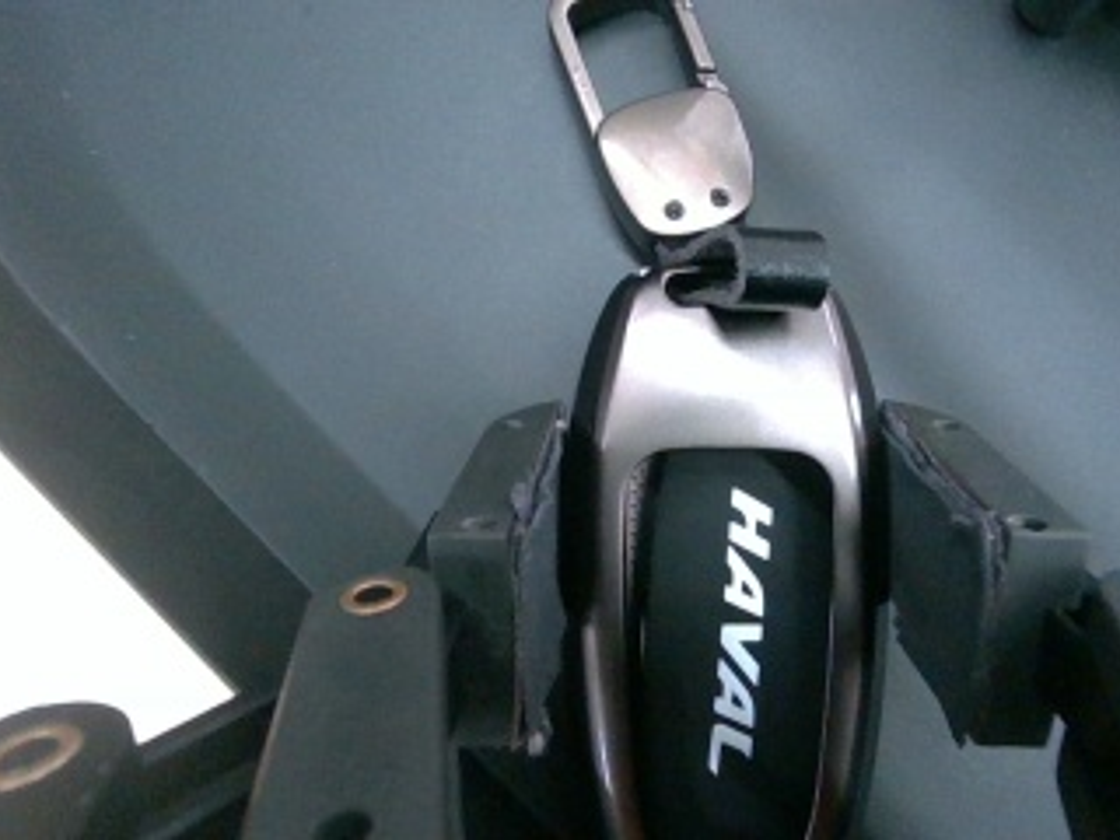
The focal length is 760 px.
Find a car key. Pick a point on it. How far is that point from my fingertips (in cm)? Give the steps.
Where the fingertips would meet: pixel (716, 463), depth ≈ 11.2 cm
Car key: pixel (712, 526), depth ≈ 8.6 cm
Forward = object depth - fingertip depth = 8.6 - 11.2 = -2.6 cm
Right of the fingertips ≈ -0.3 cm
Down from the fingertips ≈ 0.6 cm
Straight-line distance = sqrt(forward^2 + right^2 + down^2) = sqrt((-2.6)^2 + (-0.3)^2 + 0.6^2) = 2.7 cm
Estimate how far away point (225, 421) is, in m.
0.112
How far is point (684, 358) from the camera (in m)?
0.084
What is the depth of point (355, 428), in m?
0.112
